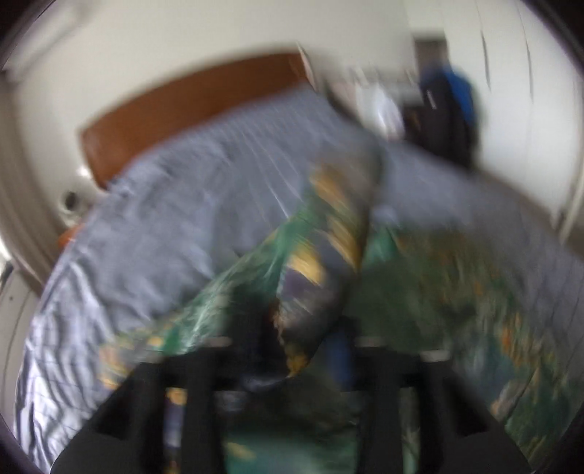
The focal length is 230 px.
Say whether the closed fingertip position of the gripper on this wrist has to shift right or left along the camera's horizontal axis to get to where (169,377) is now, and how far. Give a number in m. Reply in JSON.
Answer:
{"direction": "left", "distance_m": 0.043}

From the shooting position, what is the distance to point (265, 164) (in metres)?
0.791

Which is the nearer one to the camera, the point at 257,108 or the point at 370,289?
the point at 370,289

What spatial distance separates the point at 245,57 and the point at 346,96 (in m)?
0.810

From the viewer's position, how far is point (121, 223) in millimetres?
670

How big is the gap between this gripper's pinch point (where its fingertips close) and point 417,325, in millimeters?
174

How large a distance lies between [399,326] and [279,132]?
1.181 meters

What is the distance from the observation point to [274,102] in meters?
1.335

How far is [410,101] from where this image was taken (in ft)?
4.483

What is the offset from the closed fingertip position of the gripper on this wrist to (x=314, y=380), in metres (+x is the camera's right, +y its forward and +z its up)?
(0.023, 0.059, -0.099)

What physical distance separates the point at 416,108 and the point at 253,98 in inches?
48.50

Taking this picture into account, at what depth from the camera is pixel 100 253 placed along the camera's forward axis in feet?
1.756

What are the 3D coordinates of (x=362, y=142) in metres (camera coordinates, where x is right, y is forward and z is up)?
(0.284, 0.806, 0.401)

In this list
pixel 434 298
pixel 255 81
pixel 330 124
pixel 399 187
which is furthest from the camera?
pixel 255 81

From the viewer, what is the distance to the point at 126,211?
74.9 cm

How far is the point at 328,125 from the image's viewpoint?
108.4 centimetres

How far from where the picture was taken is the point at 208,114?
50.94 inches

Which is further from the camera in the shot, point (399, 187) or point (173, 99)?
point (173, 99)

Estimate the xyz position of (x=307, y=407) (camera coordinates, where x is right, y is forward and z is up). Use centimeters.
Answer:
(1.6, 17.3, -15.6)

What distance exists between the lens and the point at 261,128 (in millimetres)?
1189

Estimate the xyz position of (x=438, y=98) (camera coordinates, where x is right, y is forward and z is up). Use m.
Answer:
(1.003, 1.048, 0.977)

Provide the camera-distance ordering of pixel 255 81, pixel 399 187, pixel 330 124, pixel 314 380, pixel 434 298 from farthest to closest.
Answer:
pixel 255 81, pixel 330 124, pixel 399 187, pixel 434 298, pixel 314 380

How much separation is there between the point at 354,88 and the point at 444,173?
1183mm

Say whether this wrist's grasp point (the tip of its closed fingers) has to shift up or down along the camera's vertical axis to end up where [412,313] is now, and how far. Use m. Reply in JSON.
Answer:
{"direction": "down", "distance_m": 0.047}

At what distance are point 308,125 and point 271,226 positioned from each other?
2.986ft

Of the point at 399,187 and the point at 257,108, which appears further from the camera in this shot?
the point at 257,108

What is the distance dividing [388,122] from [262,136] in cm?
91.8
